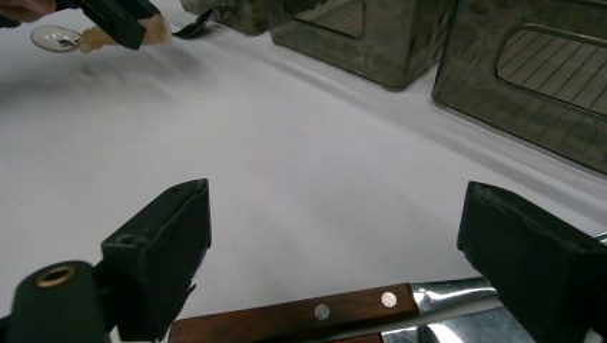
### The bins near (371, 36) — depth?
21.4 cm

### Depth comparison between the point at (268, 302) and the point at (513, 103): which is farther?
the point at (513, 103)

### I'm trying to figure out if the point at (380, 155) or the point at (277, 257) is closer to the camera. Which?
the point at (277, 257)

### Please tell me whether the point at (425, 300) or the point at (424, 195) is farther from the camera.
the point at (424, 195)

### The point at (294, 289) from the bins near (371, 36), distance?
17.3 cm

